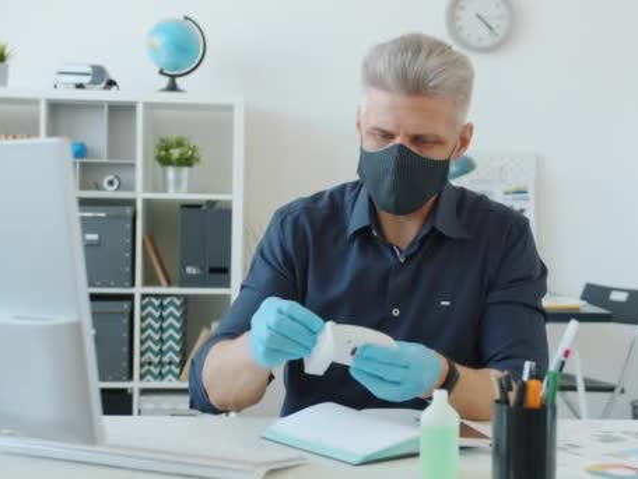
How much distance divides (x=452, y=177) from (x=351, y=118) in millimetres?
490

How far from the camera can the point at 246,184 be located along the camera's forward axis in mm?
4037

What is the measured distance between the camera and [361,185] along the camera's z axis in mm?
1923

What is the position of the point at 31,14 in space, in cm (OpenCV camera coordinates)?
(-113, -88, 397)

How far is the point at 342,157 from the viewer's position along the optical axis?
4.04 meters

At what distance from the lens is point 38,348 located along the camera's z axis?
1124 mm

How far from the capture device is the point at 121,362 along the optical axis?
366cm

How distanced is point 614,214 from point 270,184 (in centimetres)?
143

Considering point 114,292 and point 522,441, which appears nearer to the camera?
point 522,441

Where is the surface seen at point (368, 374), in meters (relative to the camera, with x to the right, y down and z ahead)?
(0.07, 0.20, 1.47)

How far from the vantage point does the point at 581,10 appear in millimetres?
4080

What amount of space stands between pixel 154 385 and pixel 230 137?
103 centimetres

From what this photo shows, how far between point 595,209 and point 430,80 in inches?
101

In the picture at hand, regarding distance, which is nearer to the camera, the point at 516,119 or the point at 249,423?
the point at 249,423

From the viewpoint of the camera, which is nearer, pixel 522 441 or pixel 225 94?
pixel 522 441

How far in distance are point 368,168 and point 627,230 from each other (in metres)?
2.59

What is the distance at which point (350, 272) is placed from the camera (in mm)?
1829

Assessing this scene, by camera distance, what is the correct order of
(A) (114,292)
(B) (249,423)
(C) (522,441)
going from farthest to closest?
(A) (114,292) > (B) (249,423) > (C) (522,441)

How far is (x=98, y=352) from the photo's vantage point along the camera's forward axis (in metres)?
3.69

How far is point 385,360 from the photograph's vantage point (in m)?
1.44

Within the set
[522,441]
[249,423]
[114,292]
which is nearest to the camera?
[522,441]

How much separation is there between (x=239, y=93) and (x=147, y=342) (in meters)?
1.06

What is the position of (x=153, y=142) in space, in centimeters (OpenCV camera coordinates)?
(-65, -38, 395)
